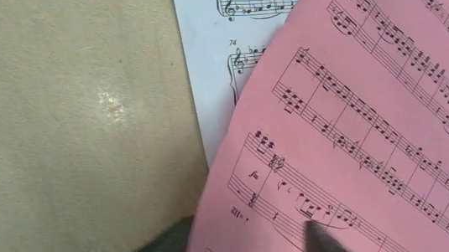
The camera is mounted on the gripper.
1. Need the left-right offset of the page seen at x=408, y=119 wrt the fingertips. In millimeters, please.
right 89
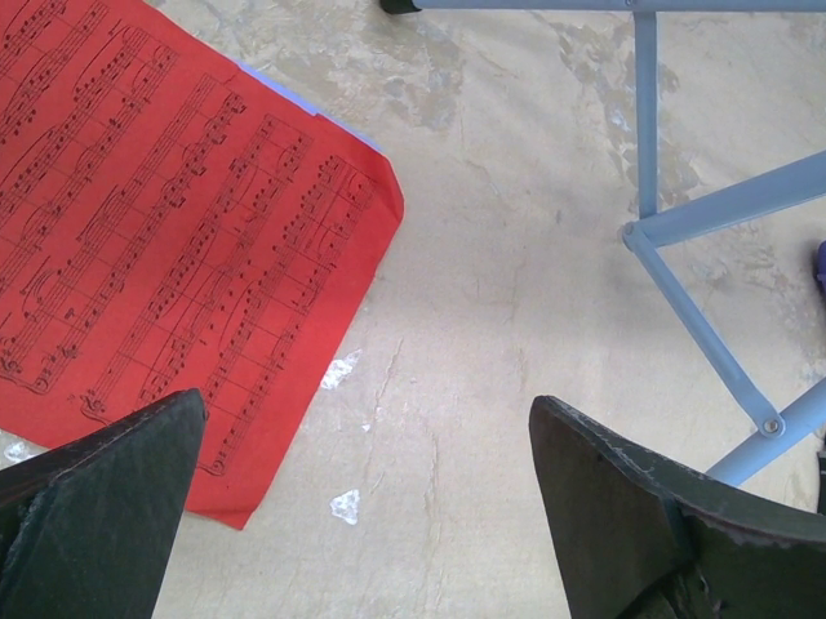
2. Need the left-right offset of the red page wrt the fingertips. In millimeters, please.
left 124
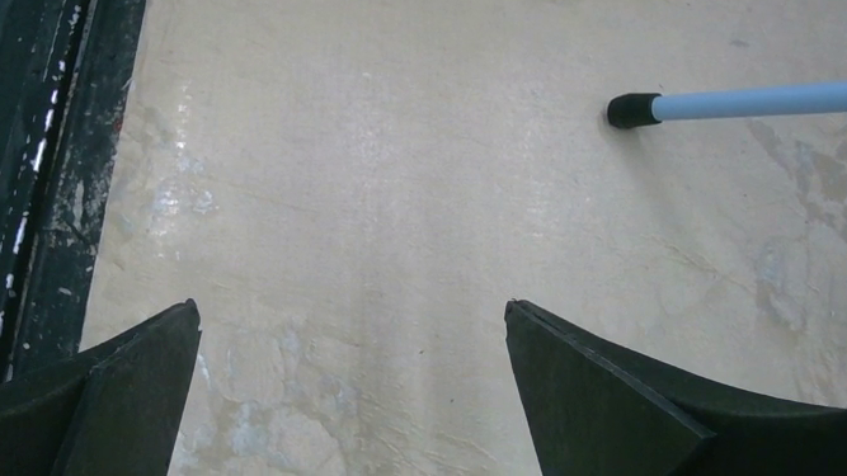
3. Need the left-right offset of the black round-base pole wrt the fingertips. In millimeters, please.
right 153
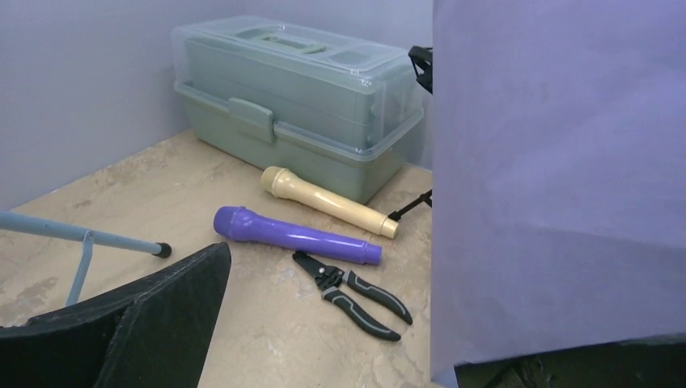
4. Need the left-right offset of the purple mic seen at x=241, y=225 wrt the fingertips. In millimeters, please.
left 136
